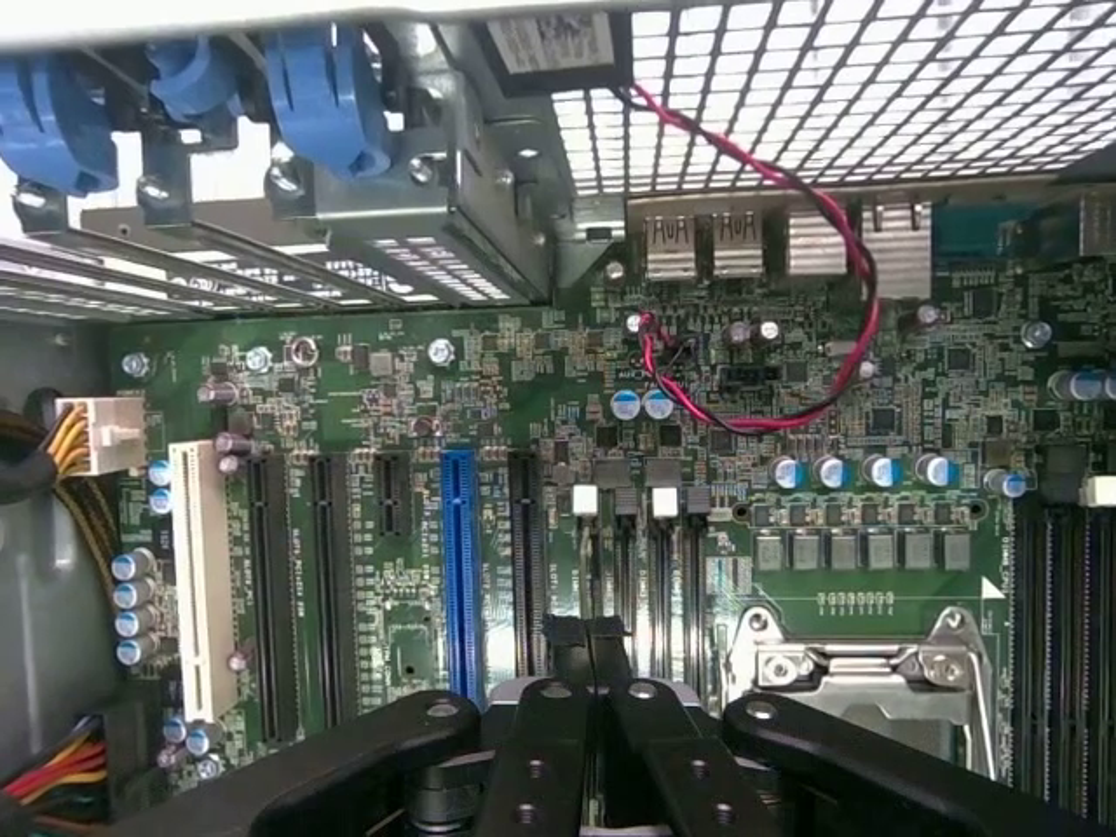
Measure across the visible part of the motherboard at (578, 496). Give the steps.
Physical size ≈ 28.2 cm
Edge pixels: (121, 494), (1077, 499)
Apparent size = √((1077 − 121)² + (499 − 494)²) = 956 px
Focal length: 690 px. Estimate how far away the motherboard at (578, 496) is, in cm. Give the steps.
Distance = focal length × physical size ÷ apparent size = 690 × 28.2 ÷ 956 = 20.4 cm
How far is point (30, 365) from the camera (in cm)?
20.1
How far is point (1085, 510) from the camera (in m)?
0.19
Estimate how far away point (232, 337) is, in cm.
21.6
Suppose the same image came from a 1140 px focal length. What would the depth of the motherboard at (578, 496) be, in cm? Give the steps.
Distance = focal length × physical size ÷ apparent size = 1140 × 28.2 ÷ 956 = 33.6 cm
